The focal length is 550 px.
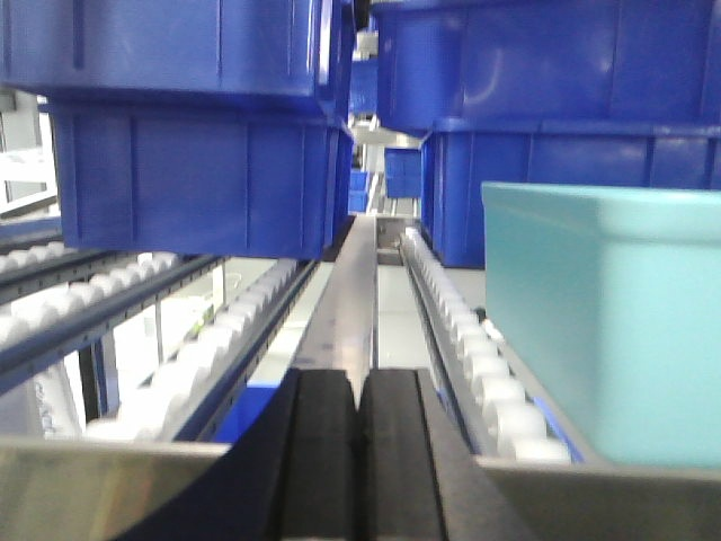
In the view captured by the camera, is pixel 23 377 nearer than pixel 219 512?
No

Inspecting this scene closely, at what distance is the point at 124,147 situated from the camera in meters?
0.636

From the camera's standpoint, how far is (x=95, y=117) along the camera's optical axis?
627mm

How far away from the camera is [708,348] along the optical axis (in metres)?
0.217

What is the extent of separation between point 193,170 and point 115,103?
109mm

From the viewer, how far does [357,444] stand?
88mm

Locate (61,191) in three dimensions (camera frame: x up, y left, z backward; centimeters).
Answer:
(6.3, 32.6, -64.1)

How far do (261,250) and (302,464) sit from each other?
0.585m

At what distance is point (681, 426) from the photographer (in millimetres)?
226

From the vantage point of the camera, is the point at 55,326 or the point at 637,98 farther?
the point at 637,98

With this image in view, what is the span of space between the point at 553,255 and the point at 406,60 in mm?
496

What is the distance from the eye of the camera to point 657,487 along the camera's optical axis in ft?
0.570

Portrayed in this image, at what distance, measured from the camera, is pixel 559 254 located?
28.8cm

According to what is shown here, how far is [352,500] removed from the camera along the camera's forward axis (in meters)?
0.073

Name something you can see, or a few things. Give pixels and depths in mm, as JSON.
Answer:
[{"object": "white rollers", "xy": [473, 361], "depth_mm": 346}]

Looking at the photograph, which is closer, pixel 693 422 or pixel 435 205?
pixel 693 422

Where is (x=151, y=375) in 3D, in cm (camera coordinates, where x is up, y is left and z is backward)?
(-7.4, 11.0, -31.6)

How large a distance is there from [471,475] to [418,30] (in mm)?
711
